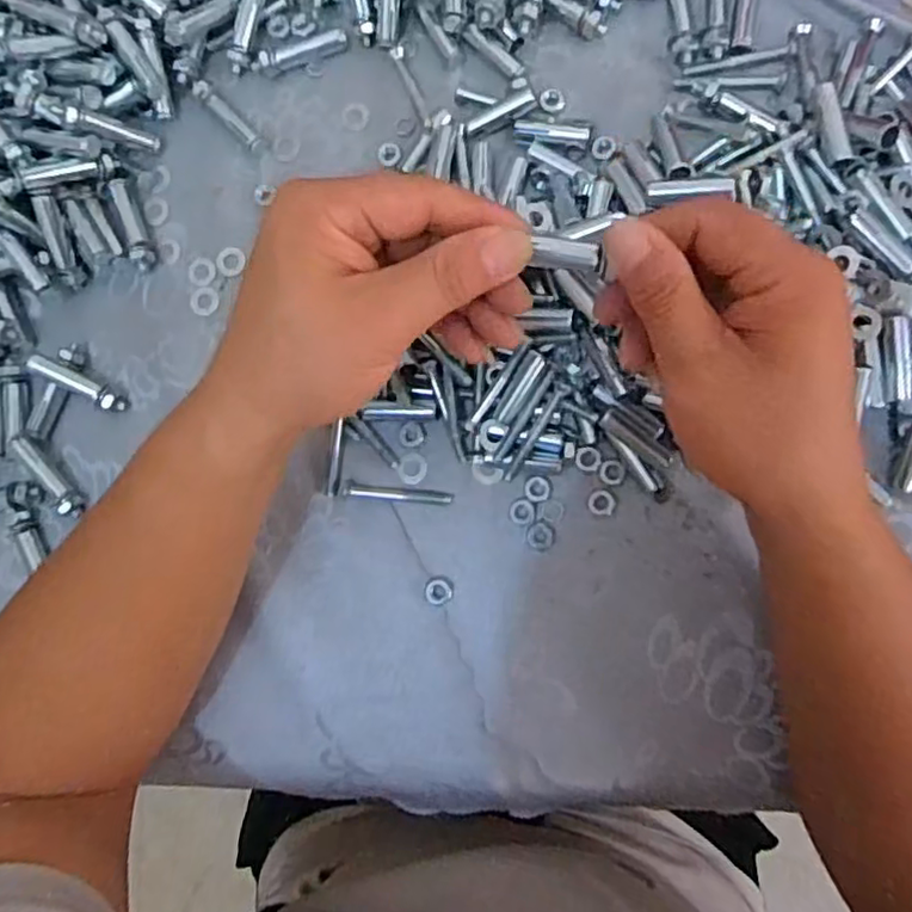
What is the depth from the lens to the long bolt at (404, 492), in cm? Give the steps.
Opposite edges: (341, 489), (453, 500)
Actual size across the line of sight ≈ 5.8 cm
Size in the image = √((453 - 341)² + (500 - 489)²) = 113 px
Focal length ≈ 750 px
Distance = focal length × actual size / size in the image = 750 × 5.8 / 113 = 38.5 cm
